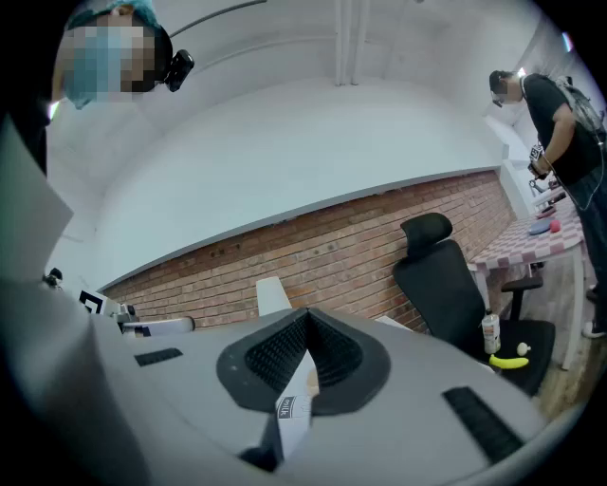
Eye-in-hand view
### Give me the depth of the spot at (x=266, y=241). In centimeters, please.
83.8 cm.

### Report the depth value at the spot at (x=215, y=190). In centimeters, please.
79.0 cm.

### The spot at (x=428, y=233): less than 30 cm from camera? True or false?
False.

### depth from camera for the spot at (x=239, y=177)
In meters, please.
0.802 m.

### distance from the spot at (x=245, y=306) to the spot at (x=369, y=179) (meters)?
1.016 m.

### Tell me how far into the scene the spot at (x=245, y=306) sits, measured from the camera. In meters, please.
0.749 m.

